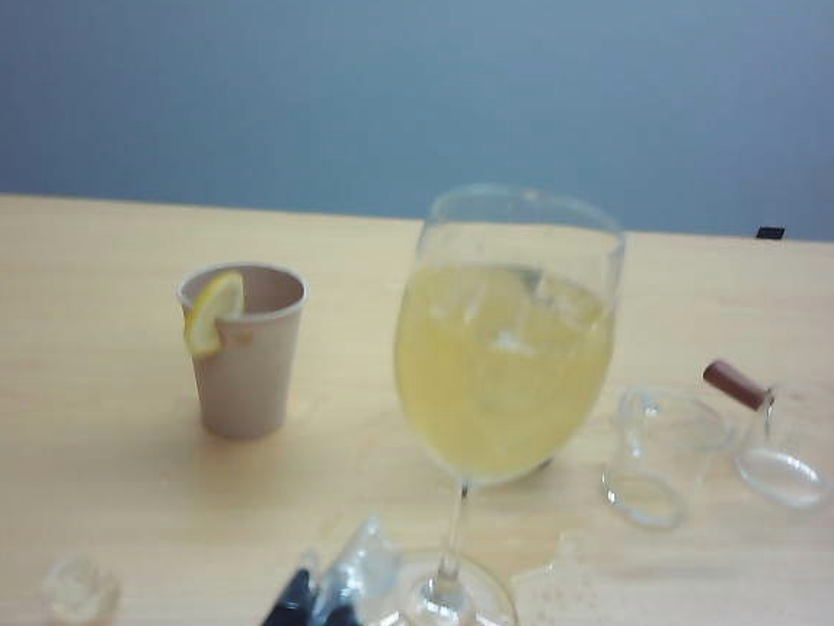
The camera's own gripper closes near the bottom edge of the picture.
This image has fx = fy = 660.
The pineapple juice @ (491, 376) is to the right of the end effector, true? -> Yep
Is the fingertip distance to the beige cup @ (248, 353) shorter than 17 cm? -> Nope
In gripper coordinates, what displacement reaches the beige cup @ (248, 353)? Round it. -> 7 cm to the left, 11 cm down, 26 cm forward
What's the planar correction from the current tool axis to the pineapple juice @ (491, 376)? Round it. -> 4 cm to the right, 4 cm down
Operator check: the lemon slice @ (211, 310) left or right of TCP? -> Left
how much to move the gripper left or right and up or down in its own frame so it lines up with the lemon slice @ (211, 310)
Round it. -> 8 cm to the left, 8 cm down
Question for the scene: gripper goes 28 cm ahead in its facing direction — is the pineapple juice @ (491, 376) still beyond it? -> Nope
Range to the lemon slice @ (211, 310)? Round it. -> Around 35 cm
